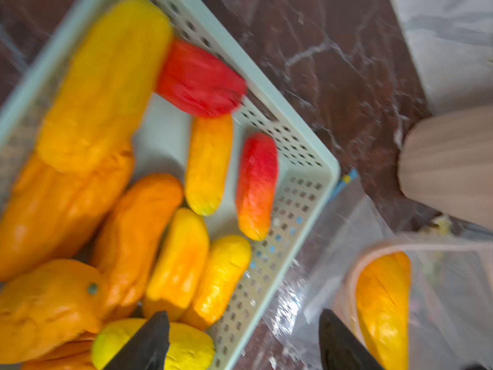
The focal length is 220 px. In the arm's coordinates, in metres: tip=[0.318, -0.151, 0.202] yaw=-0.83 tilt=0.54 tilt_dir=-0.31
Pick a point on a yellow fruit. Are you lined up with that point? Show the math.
Yellow fruit: pixel (382, 291)
Where the gripper would land: (173, 220)
Gap right in the image: about 0.158 m
Gap up in the image: about -0.052 m
Image right, in the arm's axes = (cos(yaw), sin(yaw)) = (cos(-0.83), sin(-0.83)) = (0.675, -0.738)
Image up, in the arm's axes = (-sin(yaw), cos(yaw)) = (0.738, 0.675)
Move = gap right * image right + gap up * image up = 0.158 * (0.675, -0.738) + (-0.052) * (0.738, 0.675) = (0.068, -0.152) m
New position = tip + move = (0.318, -0.151) + (0.068, -0.152) = (0.386, -0.303) m
Distance to move = sqrt(0.068^2 + (-0.152)^2) = 0.167 m
Lined up (within 0.02 m)? 0.167 >= 0.02, so no
